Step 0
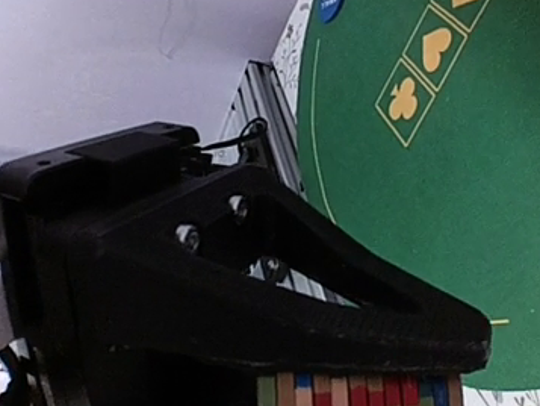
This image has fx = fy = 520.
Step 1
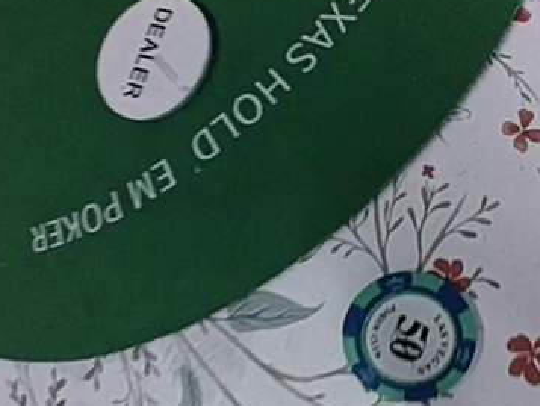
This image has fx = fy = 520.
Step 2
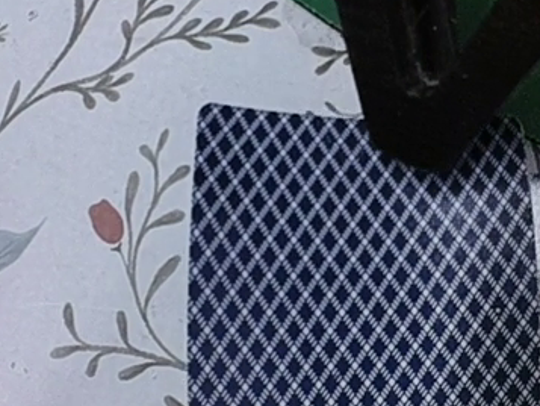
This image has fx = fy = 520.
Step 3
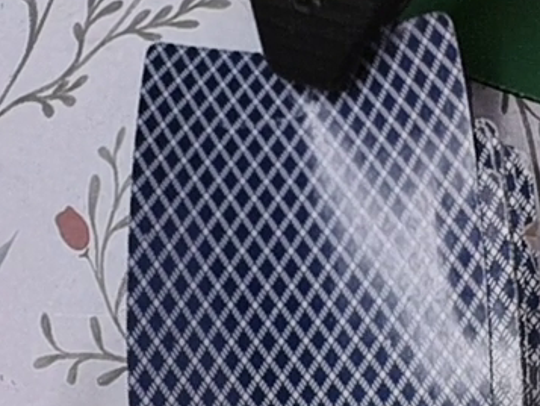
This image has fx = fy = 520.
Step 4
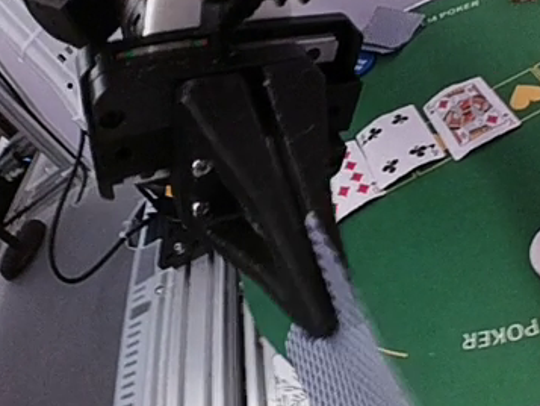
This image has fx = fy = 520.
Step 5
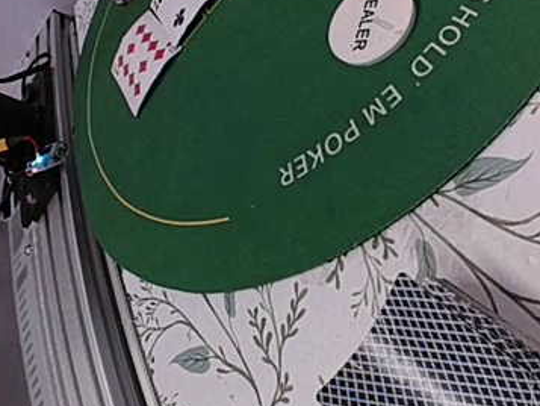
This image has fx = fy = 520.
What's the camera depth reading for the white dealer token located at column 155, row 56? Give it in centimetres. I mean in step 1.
17.6 centimetres
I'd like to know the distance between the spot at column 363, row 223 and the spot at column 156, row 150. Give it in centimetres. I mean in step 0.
27.6 centimetres
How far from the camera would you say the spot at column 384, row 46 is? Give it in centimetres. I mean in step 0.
37.8 centimetres
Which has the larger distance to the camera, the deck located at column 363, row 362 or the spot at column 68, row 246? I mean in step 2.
the spot at column 68, row 246
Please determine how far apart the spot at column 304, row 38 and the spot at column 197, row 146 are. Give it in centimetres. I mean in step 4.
5.7 centimetres
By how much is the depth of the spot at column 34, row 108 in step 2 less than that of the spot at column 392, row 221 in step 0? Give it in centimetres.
22.7 centimetres
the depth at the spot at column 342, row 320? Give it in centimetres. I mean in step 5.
20.8 centimetres
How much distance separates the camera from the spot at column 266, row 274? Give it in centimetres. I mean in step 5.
24.1 centimetres
